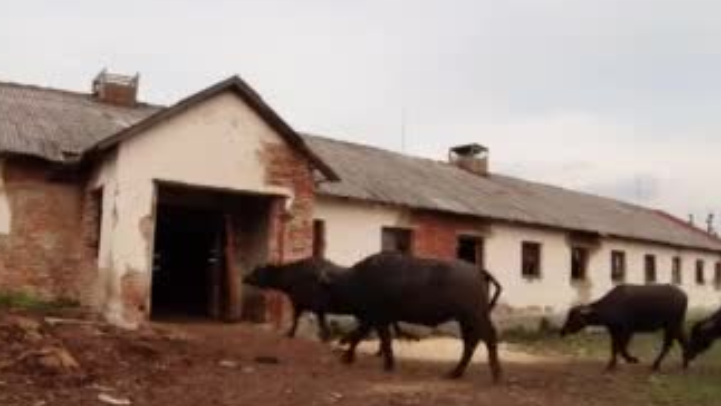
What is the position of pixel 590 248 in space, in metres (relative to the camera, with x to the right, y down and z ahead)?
(7.37, 1.51, 26.08)

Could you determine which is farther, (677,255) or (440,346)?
(677,255)

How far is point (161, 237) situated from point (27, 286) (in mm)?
6278

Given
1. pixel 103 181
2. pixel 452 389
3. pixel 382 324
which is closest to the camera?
pixel 452 389

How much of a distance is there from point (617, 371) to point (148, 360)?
791 centimetres

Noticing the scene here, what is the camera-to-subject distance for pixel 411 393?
28.3 ft

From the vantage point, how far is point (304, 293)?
43.5 feet

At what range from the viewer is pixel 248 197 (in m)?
16.1

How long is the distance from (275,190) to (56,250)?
4288 mm

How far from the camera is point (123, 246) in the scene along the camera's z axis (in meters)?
12.2

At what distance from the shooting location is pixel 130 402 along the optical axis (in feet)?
23.0

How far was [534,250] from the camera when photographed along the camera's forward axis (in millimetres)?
23891

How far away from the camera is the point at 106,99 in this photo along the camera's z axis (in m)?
20.4

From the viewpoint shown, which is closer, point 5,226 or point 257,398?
point 257,398

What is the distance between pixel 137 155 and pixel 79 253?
2656 millimetres

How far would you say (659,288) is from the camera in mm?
13979

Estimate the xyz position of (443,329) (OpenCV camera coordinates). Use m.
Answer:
(1.90, 2.98, 18.39)

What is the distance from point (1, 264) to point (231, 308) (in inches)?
178

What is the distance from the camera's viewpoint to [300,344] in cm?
1228

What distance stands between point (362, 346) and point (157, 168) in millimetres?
5013

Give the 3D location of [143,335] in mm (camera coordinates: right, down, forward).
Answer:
(-2973, 1827, 10177)

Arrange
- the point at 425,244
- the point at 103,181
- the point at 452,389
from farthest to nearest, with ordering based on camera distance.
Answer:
1. the point at 425,244
2. the point at 103,181
3. the point at 452,389

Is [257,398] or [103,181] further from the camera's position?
[103,181]
